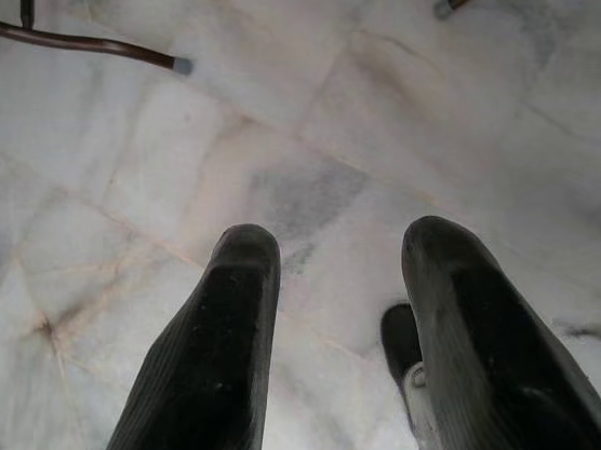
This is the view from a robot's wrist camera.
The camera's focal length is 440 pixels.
Q: How far into the scene is the point at (477, 185), counting from the camera (cm)? Just the number.
A: 63.0
Q: the point at (110, 139) or the point at (359, 309) nearer to camera
A: point at (359, 309)
Q: What's the depth of the point at (10, 80) in this frame (cm)? Just the number.
A: 84.9
Q: Let me know the depth of the point at (316, 327). Measure in cm. Just the number.
A: 65.5
Q: What's the length of the vector from the point at (359, 309) to the point at (10, 80) (cm)? Just the number.
A: 78.2
Q: So is the point at (386, 302) further from the camera than 120 centimeters, would you say? Return a boolean.
A: False
Q: How far is the point at (326, 393) from me, looking through this camera (cm)? Just the number.
A: 64.3
